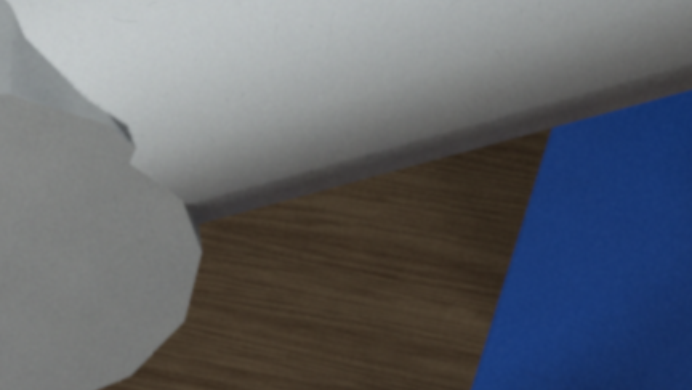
> Which one is closer to the lens, the surface at <71, 291> or the surface at <659, 117>, in this image?
the surface at <71, 291>
> Which one is closer to the lens, the surface at <462, 252> or the surface at <585, 106>, in this image?
the surface at <585, 106>
> Which one is closer to the lens, the surface at <335, 90> or the surface at <233, 268>, in this image?
the surface at <335, 90>
